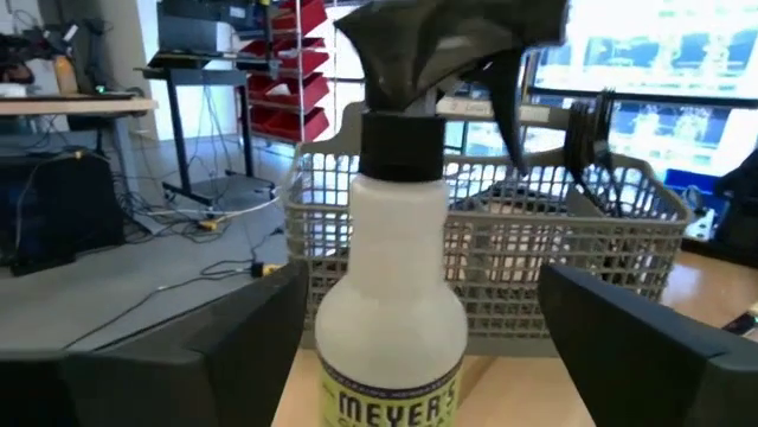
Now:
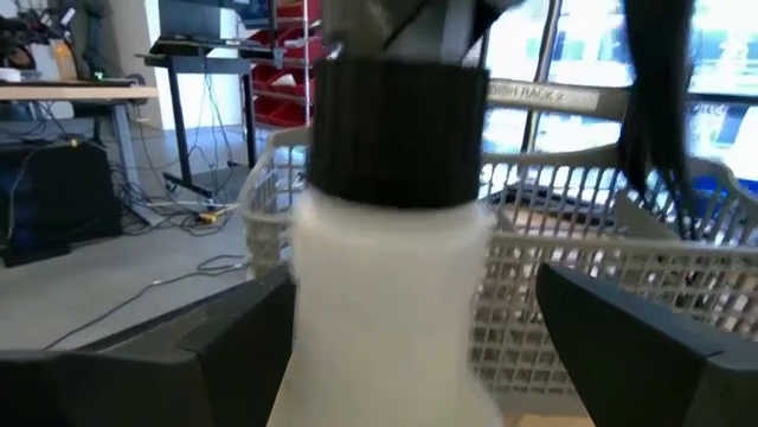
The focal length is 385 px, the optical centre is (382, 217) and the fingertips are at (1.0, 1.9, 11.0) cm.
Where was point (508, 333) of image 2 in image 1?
[483, 291]
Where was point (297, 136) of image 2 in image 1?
[318, 149]
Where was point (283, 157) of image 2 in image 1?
[306, 162]
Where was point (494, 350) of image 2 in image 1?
[473, 304]
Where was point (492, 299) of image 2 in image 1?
[471, 264]
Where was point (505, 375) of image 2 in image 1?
[482, 324]
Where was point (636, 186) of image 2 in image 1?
[577, 179]
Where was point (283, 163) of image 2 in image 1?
[307, 167]
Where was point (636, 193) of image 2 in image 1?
[581, 186]
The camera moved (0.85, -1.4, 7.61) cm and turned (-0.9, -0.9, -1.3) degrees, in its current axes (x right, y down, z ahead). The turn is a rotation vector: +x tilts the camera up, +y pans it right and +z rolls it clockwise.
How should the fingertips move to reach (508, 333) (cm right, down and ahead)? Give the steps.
In image 1: (483, 291)
Lens distortion: small
Without the rotation = (483, 291) rotated by (0.9, 0.9, 1.3) degrees = (488, 287)
Disparity in y = 287 - 333 = -46 px
Pixels from centre = 287 - 217 = 70 px
Depth = (focal length · move down - pixels from centre · move ahead) / disparity = (385 · (-1.4) - 70 · 7.61) / (-46) = (-539 - 532.7) / (-46) = -1071.7 / (-46) = 23.3 cm
Right of the camera = (x - centre x) · depth / focal length = (508 - 382) · 23.3 / 385 = 7.6 cm
Down from the camera = (y - centre y) · depth / focal length = (333 - 217) · 23.3 / 385 = 7.0 cm
Offset = (right, down, depth) - fingertips = (7.6, 7.0, 23.3) - (1.0, 1.9, 11.0) = (6.6, 5.1, 12.3) cm
If I closed now, would that point be between the fingertips? no
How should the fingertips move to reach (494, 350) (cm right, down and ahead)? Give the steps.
In image 1: (473, 304)
Lens distortion: small
Without the rotation = (473, 304) rotated by (0.9, 0.9, 1.3) degrees = (477, 300)
Disparity in y = 300 - 350 = -50 px
Pixels from centre = 300 - 217 = 83 px
Depth = (focal length · move down - pixels from centre · move ahead) / disparity = (385 · (-1.4) - 83 · 7.61) / (-50) = (-539 - 631.63) / (-50) = -1170.63 / (-50) = 23.4 cm
Right of the camera = (x - centre x) · depth / focal length = (494 - 382) · 23.4 / 385 = 6.8 cm
Down from the camera = (y - centre y) · depth / focal length = (350 - 217) · 23.4 / 385 = 8.1 cm
Offset = (right, down, depth) - fingertips = (6.8, 8.1, 23.4) - (1.0, 1.9, 11.0) = (5.8, 6.2, 12.4) cm
If I closed now, would that point be between the fingertips? no
